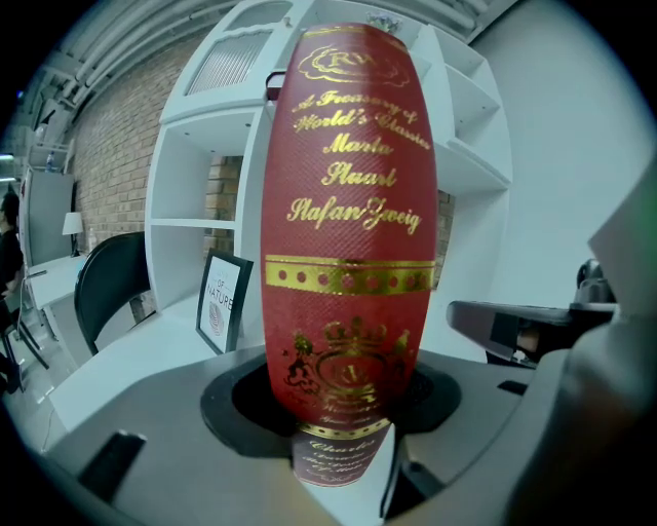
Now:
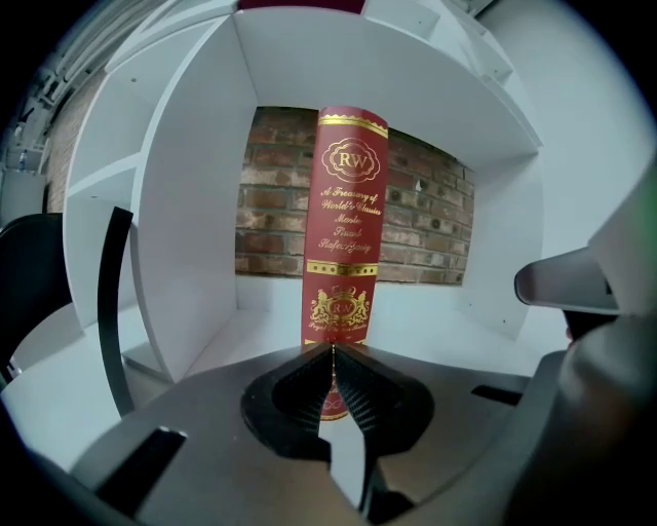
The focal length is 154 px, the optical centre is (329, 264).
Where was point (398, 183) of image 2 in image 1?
hidden
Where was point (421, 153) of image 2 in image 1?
hidden
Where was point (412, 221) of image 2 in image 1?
hidden
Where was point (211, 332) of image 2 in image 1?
[259, 310]
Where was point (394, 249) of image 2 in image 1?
hidden
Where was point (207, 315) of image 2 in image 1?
[258, 300]
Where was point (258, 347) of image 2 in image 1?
hidden
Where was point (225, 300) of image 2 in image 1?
hidden
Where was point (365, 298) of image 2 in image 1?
moved
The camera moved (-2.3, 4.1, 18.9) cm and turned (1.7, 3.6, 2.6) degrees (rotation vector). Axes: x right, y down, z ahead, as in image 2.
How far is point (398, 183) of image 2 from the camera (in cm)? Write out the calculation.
In image 1: hidden, so can't triangulate
Depth: about 41.6 cm
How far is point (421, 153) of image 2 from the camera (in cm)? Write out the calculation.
In image 1: hidden, so can't triangulate
Depth: about 40.6 cm
